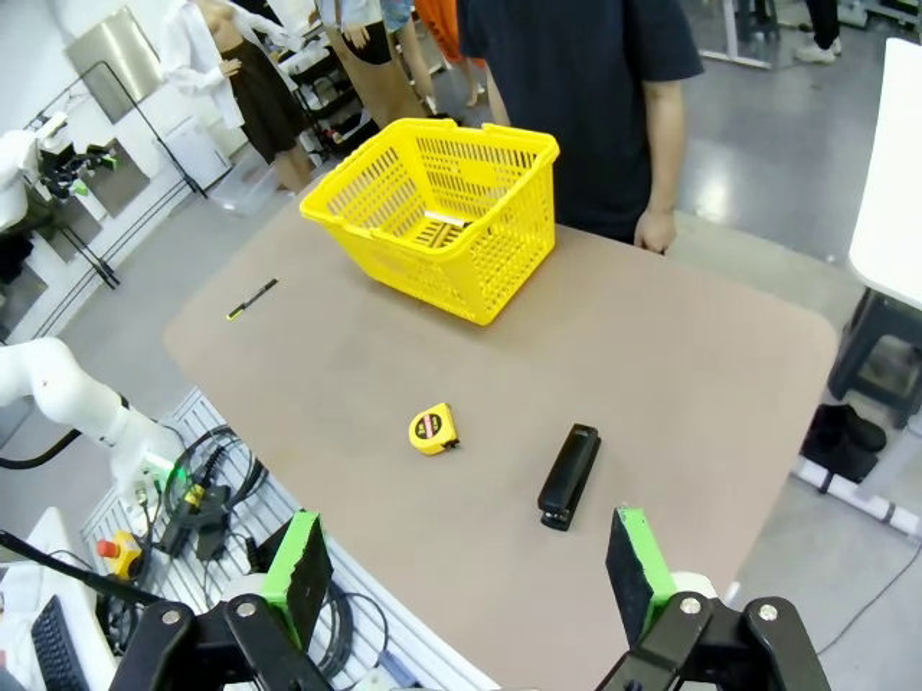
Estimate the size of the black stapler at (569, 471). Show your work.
Actual size ≈ 11.7 cm
Edges: (549, 525), (586, 427)
Apparent size = sqrt((586 - 549)^2 + (525 - 427)^2) = 105 px
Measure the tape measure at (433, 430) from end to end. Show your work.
Actual size ≈ 6.0 cm
Edges: (409, 438), (453, 424)
Apparent size = sqrt((453 - 409)^2 + (438 - 424)^2) = 46 px
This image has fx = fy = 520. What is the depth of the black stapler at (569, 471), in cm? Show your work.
Distance from the camera = focal length * actual size / apparent size = 520 * 11.7 / 105 = 57.9 cm
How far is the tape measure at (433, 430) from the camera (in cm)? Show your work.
Distance from the camera = focal length * actual size / apparent size = 520 * 6.0 / 46 = 67.8 cm
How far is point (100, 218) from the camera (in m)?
3.309
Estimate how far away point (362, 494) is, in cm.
66.5
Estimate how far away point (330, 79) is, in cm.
300.2
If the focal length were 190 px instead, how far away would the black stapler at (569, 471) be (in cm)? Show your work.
Distance from the camera = focal length * actual size / apparent size = 190 * 11.7 / 105 = 21.2 cm
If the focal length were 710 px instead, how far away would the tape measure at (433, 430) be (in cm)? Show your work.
Distance from the camera = focal length * actual size / apparent size = 710 * 6.0 / 46 = 92.6 cm
